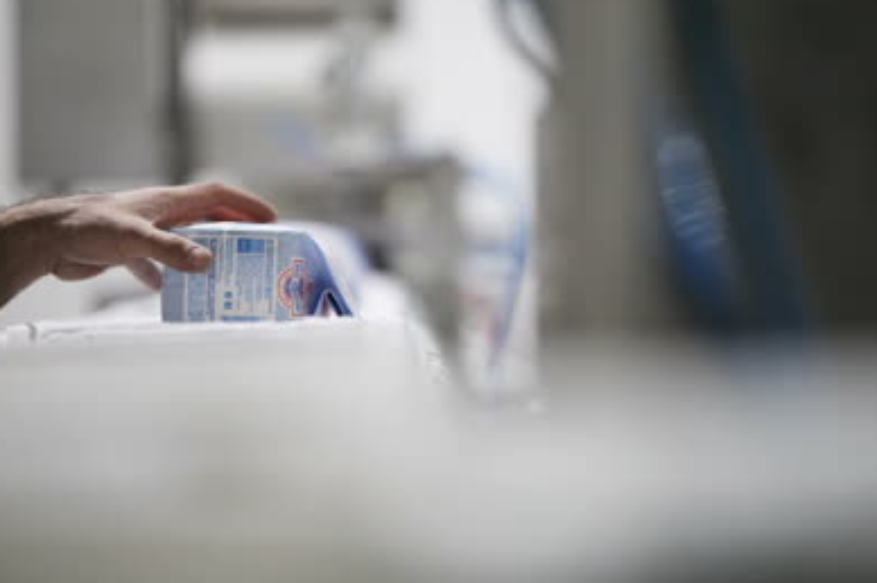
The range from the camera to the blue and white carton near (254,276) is 72.5 centimeters.
